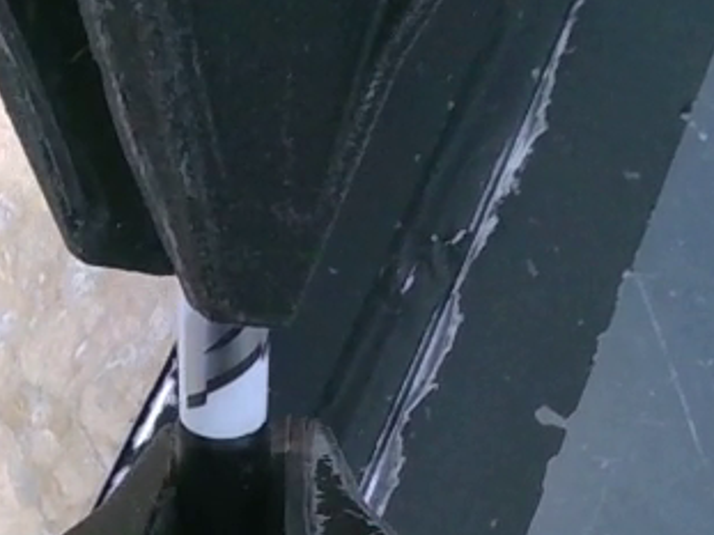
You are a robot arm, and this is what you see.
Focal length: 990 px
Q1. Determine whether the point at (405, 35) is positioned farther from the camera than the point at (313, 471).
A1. no

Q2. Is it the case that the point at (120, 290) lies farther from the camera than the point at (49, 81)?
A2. yes

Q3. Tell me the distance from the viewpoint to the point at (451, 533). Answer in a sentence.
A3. From the lens, the point at (451, 533) is about 0.265 m away.

